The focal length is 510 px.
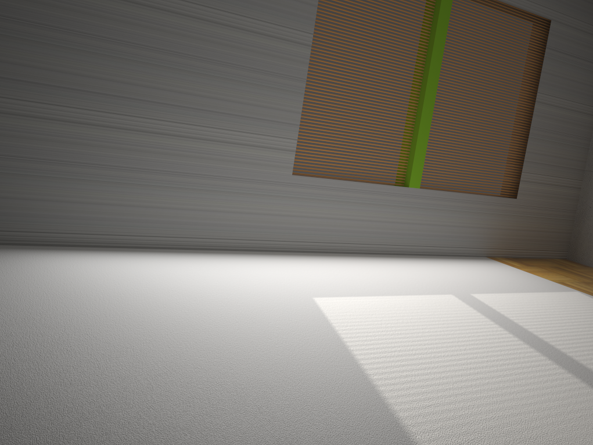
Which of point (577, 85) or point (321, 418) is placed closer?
point (321, 418)

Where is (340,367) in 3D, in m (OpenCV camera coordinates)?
(0.20, 0.66, 2.40)

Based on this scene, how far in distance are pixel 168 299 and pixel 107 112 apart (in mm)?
1459

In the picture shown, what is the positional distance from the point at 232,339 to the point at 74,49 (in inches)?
87.3

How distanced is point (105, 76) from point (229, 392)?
7.92 feet

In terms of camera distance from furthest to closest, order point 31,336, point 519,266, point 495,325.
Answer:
1. point 519,266
2. point 495,325
3. point 31,336

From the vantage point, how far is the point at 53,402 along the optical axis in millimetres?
1797

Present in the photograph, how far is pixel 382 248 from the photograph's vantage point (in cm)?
491

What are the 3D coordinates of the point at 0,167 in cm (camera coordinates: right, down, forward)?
(-191, -36, 330)

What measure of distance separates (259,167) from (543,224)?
365 centimetres

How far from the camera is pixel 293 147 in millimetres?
4231

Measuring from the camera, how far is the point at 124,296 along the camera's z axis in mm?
2846

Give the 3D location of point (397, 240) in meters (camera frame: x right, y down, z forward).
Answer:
(0.97, 0.17, 4.97)

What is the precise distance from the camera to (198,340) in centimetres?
245

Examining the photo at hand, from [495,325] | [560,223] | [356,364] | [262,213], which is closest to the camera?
[356,364]

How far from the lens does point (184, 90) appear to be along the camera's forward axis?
3717 mm

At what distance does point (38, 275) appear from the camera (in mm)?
2969

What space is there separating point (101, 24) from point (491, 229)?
169 inches

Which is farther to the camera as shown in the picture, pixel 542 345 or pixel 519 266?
pixel 519 266

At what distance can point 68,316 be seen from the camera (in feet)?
8.17

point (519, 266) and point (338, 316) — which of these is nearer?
point (338, 316)

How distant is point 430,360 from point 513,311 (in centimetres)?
138

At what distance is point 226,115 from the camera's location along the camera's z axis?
3.91 meters
